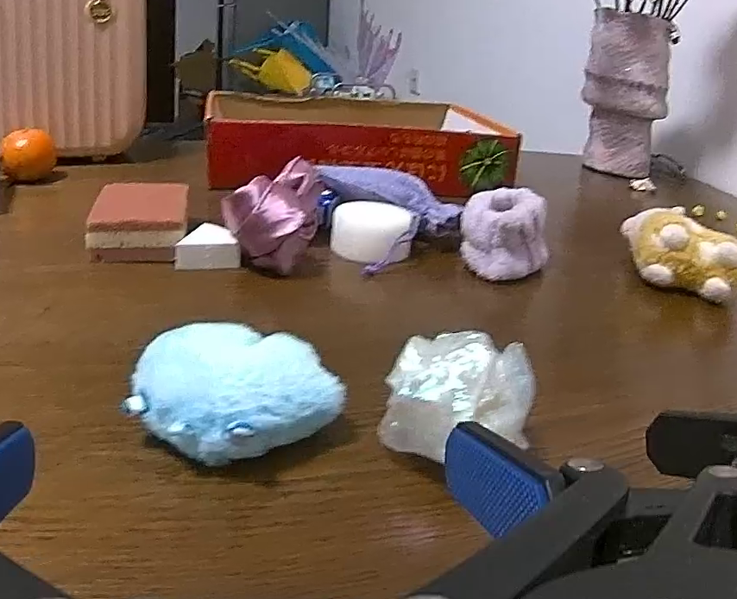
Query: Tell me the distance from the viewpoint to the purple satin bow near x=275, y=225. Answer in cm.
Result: The distance between the lens and the purple satin bow near x=275, y=225 is 42.1 cm.
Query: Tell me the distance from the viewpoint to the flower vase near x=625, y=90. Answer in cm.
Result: The distance between the lens and the flower vase near x=625, y=90 is 84.1 cm.
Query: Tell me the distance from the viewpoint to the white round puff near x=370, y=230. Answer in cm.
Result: The distance between the lens and the white round puff near x=370, y=230 is 46.9 cm.
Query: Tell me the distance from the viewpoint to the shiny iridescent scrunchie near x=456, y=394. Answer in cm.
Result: The distance between the lens and the shiny iridescent scrunchie near x=456, y=394 is 24.9 cm.
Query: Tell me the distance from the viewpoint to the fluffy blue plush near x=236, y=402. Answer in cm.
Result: The distance between the lens and the fluffy blue plush near x=236, y=402 is 24.3 cm.
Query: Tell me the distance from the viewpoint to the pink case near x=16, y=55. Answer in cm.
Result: The distance between the lens and the pink case near x=16, y=55 is 59.0 cm.
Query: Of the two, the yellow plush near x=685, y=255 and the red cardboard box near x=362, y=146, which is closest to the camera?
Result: In the depth comparison of the yellow plush near x=685, y=255 and the red cardboard box near x=362, y=146, the closer one is the yellow plush.
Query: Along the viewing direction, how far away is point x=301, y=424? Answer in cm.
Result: From the lens, point x=301, y=424 is about 26.0 cm away.
